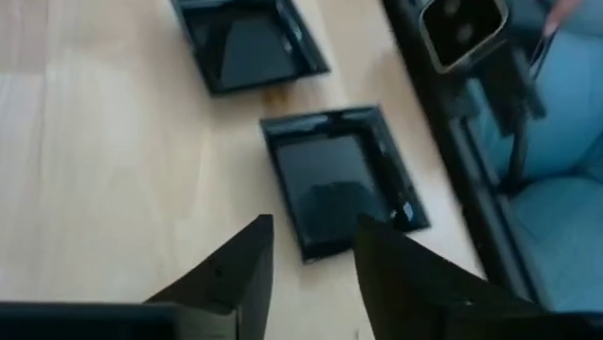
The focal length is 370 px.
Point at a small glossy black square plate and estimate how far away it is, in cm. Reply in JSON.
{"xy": [254, 48], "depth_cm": 18.3}
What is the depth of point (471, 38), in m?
0.182
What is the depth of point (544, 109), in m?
0.166
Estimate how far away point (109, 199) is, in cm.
14.3
